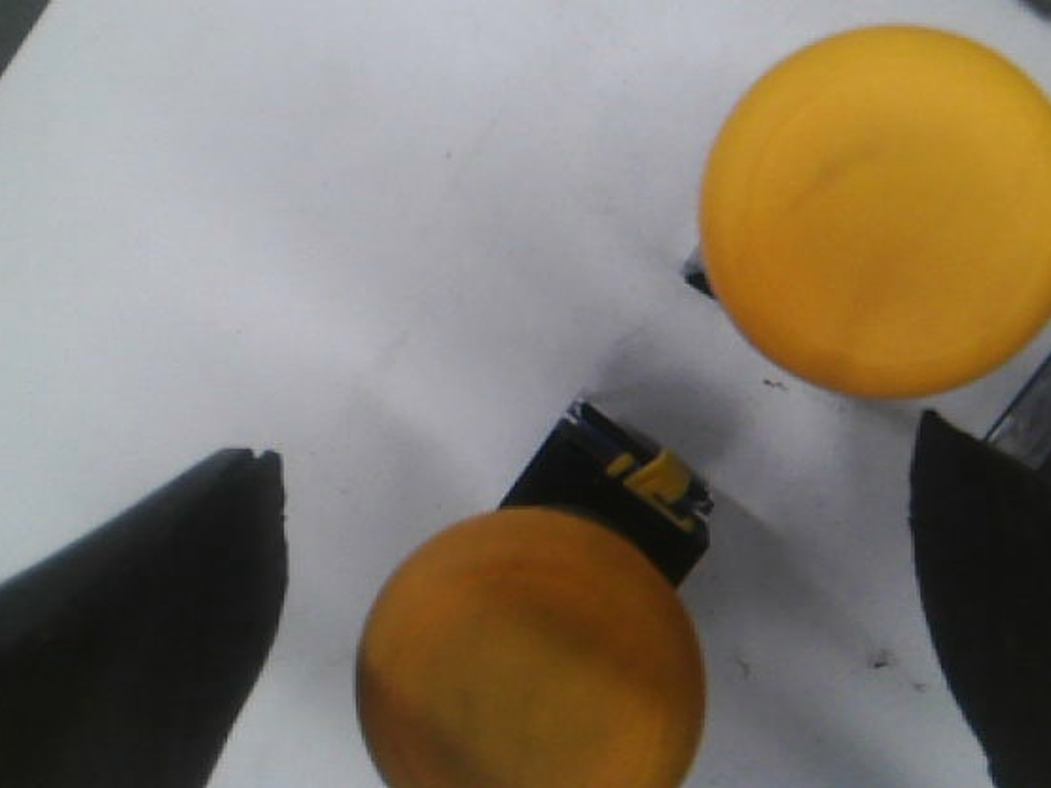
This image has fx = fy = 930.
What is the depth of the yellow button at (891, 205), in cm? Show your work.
Physical span ≈ 3.8 cm
Edges: (891, 27), (891, 396)
Apparent span = 396 - 27 = 369 px
Distance = focal length · physical span / apparent span = 930 · 3.8 / 369 = 9.6 cm
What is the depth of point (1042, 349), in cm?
16.8
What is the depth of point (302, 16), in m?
0.179
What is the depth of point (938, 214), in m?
0.094
